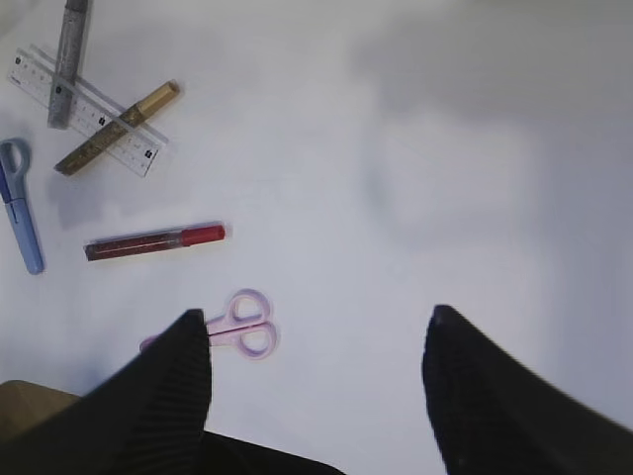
Is the blue handle located at x=16, y=208 within a radius of 60 cm around the gripper fingertips? Answer: yes
